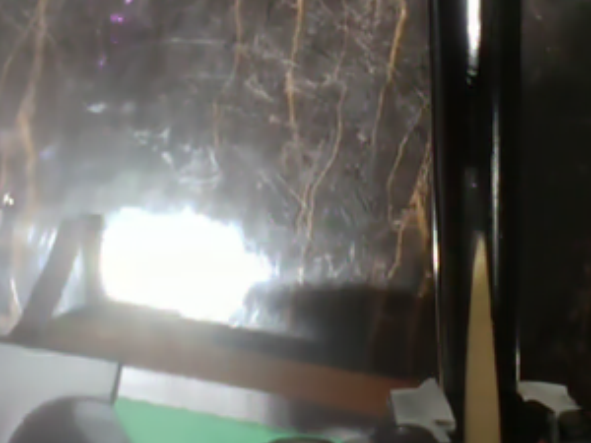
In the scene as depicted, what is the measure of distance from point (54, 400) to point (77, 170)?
0.10m

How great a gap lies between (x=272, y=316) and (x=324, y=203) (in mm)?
46

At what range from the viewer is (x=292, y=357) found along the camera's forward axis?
12.99 inches

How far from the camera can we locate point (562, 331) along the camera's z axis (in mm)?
331

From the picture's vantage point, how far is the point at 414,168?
329mm

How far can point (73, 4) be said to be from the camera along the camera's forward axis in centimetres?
32.7

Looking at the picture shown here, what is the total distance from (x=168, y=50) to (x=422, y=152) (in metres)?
0.10

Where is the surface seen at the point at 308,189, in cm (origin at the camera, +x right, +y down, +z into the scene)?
(0.5, -1.2, 32.9)

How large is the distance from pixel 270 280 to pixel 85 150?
0.08m

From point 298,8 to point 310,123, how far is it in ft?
0.14

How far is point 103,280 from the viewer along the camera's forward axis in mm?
329

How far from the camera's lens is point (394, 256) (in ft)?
1.08

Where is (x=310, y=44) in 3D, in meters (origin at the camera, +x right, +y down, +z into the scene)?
(0.005, -0.065, 0.328)

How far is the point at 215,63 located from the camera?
1.075 feet

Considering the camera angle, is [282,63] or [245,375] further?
[282,63]

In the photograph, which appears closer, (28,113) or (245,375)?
(245,375)

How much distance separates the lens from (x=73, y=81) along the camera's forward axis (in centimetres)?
32.8

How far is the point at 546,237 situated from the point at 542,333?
3.6cm

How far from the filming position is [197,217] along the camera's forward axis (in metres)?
0.33

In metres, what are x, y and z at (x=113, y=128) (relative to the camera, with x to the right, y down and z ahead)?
(-0.067, -0.034, 0.328)
